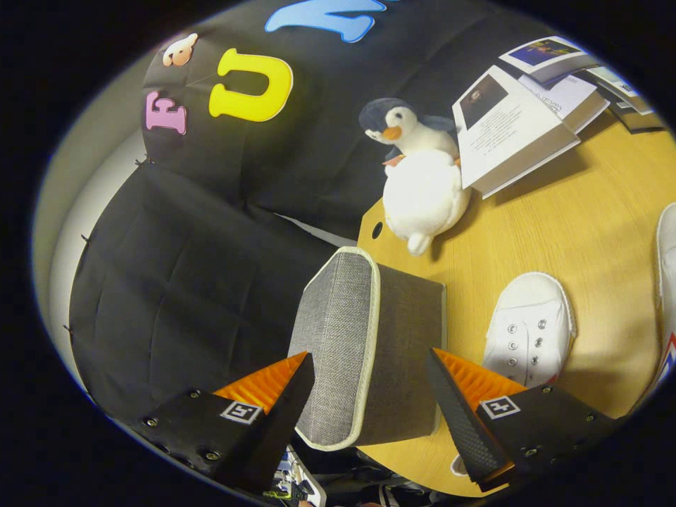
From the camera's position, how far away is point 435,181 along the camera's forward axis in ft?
0.939

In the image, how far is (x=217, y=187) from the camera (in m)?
1.074

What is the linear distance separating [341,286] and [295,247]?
902 mm

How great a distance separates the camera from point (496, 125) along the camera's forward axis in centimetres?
19.1

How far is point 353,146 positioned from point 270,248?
26.59 inches

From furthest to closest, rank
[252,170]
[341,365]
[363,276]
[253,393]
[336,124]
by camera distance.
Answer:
[252,170] → [336,124] → [363,276] → [341,365] → [253,393]

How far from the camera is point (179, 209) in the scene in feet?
3.371

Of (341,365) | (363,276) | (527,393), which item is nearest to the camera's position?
(527,393)

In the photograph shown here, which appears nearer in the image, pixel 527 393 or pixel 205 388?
pixel 527 393

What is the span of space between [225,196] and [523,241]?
1.267 m

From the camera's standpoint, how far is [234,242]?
1052 millimetres

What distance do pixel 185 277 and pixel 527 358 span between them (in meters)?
1.197

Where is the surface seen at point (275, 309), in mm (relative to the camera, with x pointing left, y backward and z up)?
(288, -992, -284)

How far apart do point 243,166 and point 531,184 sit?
0.990 metres

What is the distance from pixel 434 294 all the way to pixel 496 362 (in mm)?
151

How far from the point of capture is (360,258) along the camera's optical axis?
248 millimetres

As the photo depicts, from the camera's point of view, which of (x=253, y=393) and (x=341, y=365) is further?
(x=341, y=365)

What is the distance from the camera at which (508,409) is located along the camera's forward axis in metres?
0.048

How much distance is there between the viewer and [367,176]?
29.37 inches

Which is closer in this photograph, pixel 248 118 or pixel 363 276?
pixel 363 276

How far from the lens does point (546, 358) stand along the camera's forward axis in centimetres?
9.8

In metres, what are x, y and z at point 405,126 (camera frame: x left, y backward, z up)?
(-0.103, -0.319, 0.246)

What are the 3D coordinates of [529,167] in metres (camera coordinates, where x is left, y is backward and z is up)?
(-0.194, -0.164, 0.109)
